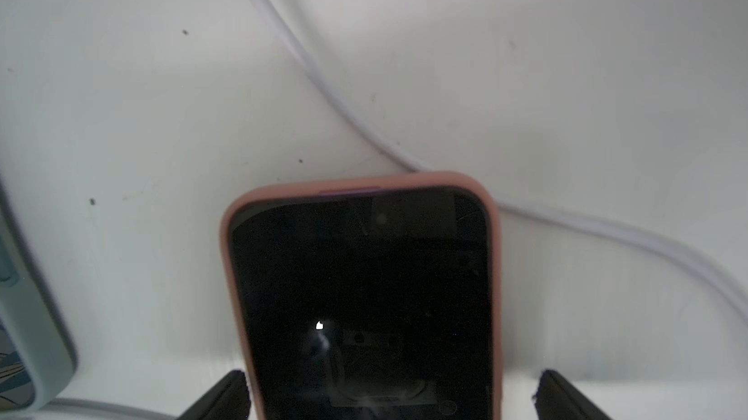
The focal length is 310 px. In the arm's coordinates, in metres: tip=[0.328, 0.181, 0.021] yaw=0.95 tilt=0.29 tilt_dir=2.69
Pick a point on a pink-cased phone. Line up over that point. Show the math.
Pink-cased phone: pixel (363, 311)
Going straight down, the gripper lands at: (392, 385)
Error right in the image ≈ -0.009 m
Error up in the image ≈ 0.026 m
Image right, in the arm's axes = (cos(yaw), sin(yaw)) = (cos(0.95), sin(0.95)) = (0.582, 0.813)
Image up, in the arm's axes = (-sin(yaw), cos(yaw)) = (-0.813, 0.582)
Move = error right × image right + error up × image up = -0.009 × (0.582, 0.813) + 0.026 × (-0.813, 0.582) = (-0.026, 0.008) m
Goal = tip + move = (0.328, 0.181) + (-0.026, 0.008) = (0.302, 0.189) m
Length of the move = √((-0.026)² + 0.008²) = 0.027 m
Lined up already (within 0.02 m)? 0.027 ≥ 0.02, so no
